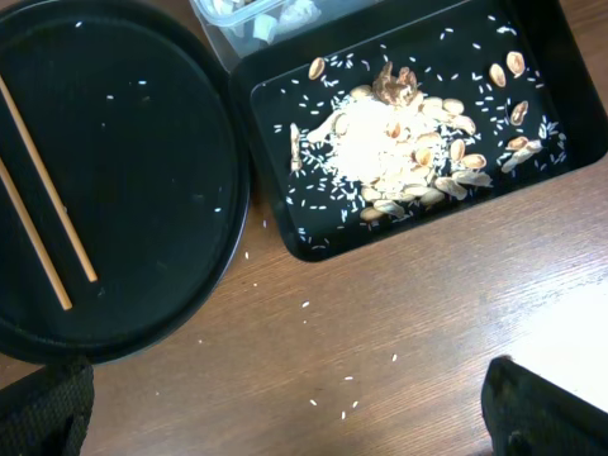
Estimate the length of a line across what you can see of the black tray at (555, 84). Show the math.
Physical span ≈ 27.4 cm
Edge pixels: (255, 166), (577, 50)
Span in pixels = √((577 − 255)² + (166 − 50)²) = 342 px
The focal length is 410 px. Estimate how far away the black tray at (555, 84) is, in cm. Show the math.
Distance from the camera = focal length × physical span / span in pixels = 410 × 27.4 / 342 = 32.8 cm
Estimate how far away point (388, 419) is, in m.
0.37
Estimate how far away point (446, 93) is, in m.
0.37
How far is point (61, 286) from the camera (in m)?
0.41
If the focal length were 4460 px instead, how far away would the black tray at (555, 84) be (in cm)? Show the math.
Distance from the camera = focal length × physical span / span in pixels = 4460 × 27.4 / 342 = 357.3 cm
